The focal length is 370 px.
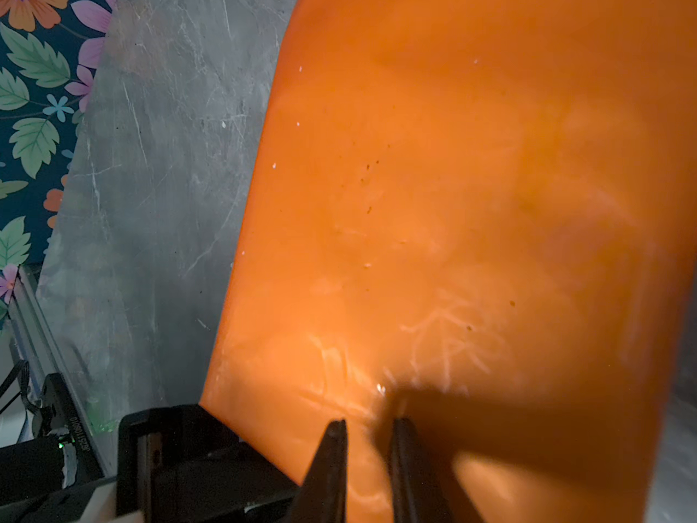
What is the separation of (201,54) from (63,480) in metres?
0.385

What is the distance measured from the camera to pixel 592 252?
0.239 ft

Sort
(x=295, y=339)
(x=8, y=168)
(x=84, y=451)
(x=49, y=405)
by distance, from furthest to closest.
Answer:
(x=8, y=168) → (x=49, y=405) → (x=84, y=451) → (x=295, y=339)

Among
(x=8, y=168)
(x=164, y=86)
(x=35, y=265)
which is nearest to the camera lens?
(x=164, y=86)

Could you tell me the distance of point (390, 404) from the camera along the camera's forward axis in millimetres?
96

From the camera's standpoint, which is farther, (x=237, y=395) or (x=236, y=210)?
(x=236, y=210)

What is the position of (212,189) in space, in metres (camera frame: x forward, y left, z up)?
(0.286, 0.104, 0.054)

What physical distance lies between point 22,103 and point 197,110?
0.351 meters

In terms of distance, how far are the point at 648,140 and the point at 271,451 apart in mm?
127

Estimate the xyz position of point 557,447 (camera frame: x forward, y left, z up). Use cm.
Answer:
(7.8, -4.4, -3.6)

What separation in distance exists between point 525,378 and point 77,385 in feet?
1.566

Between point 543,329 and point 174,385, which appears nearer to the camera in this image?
point 543,329

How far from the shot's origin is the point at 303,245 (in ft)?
0.384

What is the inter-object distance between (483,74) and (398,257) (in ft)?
0.155

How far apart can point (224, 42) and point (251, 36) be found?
0.119 feet

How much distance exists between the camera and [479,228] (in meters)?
0.084

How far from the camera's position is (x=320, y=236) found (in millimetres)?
113

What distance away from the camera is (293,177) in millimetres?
121

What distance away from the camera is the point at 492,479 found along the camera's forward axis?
0.083 metres

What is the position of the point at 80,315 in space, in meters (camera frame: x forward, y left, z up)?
(0.426, 0.295, -0.053)

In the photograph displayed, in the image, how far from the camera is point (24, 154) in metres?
0.507

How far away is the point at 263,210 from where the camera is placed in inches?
5.10

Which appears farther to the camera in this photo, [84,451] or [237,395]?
[84,451]
